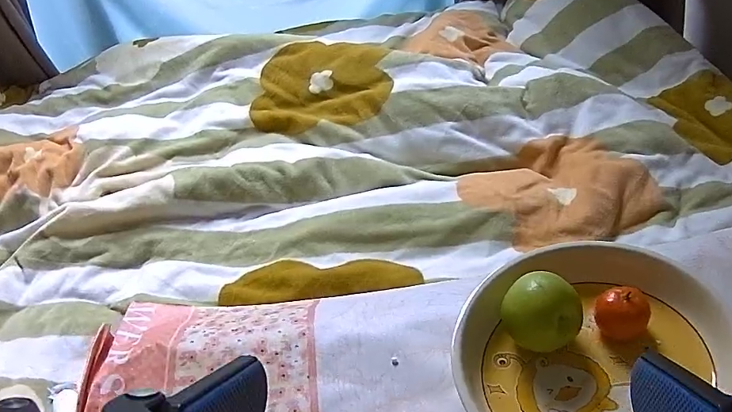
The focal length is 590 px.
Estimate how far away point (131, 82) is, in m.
1.123
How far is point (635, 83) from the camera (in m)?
1.069
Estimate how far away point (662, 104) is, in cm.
99.9
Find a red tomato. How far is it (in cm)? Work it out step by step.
Location: (622, 312)
Edge pixels: (622, 286), (622, 341)
Apparent span = 341 - 286 = 55 px
Real span ≈ 3.8 cm
Distance = focal length · real span / apparent span = 590 · 3.8 / 55 = 40.8 cm
